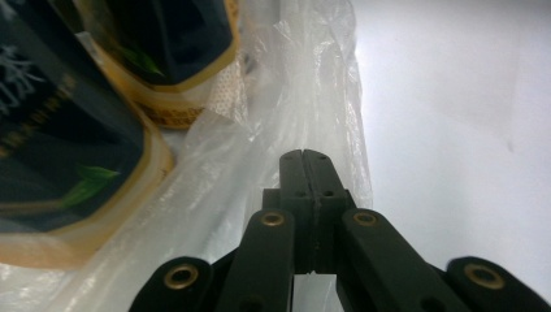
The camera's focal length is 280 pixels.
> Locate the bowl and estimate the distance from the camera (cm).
I can't find the bowl in this picture.
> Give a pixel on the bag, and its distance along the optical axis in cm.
(306, 85), 13.7 centimetres
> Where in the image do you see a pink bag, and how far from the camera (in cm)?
I don't see the pink bag anywhere in the frame.
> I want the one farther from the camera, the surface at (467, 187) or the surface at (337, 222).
the surface at (467, 187)
